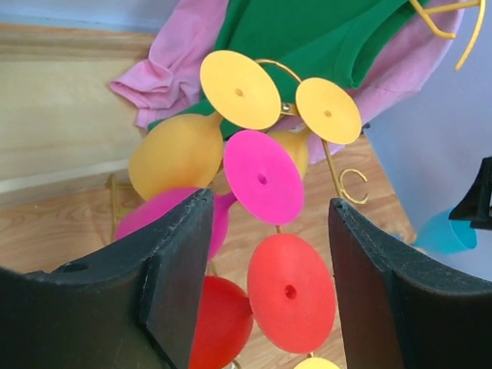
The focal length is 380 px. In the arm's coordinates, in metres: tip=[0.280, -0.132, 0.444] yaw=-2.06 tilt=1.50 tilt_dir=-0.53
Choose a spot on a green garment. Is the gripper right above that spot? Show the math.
Green garment: pixel (319, 0)
Spot straight below the gripper: (89, 341)
Gap right in the image ≈ 0.126 m
Gap up in the image ≈ 0.376 m
Image right, in the arm's axes = (cos(yaw), sin(yaw)) = (cos(-2.06), sin(-2.06)) = (-0.470, -0.883)
Image up, in the arm's axes = (-sin(yaw), cos(yaw)) = (0.883, -0.470)
Move = gap right × image right + gap up × image up = 0.126 × (-0.470, -0.883) + 0.376 × (0.883, -0.470) = (0.273, -0.288) m
Target = tip + move = (0.280, -0.132) + (0.273, -0.288) = (0.553, -0.420) m
Length of the move = √(0.273² + (-0.288)²) = 0.397 m
Lined up (within 0.02 m)? 0.397 ≥ 0.02, so no
